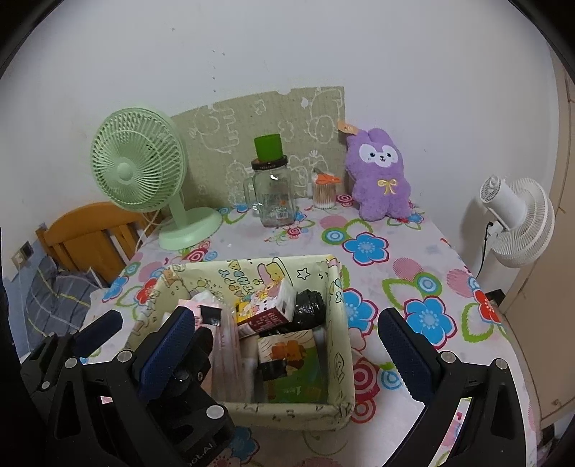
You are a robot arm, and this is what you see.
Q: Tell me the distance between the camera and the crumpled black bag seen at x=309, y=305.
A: about 21.1 cm
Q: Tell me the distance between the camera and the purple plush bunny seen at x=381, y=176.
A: about 40.6 cm
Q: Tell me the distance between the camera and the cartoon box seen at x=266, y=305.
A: about 19.2 cm
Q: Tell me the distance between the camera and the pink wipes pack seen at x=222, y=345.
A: about 17.5 cm
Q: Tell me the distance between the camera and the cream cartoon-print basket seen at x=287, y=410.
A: about 10.7 cm
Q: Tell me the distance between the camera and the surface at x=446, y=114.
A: about 40.1 cm
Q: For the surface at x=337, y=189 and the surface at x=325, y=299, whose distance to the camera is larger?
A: the surface at x=337, y=189
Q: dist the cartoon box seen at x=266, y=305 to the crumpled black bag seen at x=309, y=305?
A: about 4.5 cm
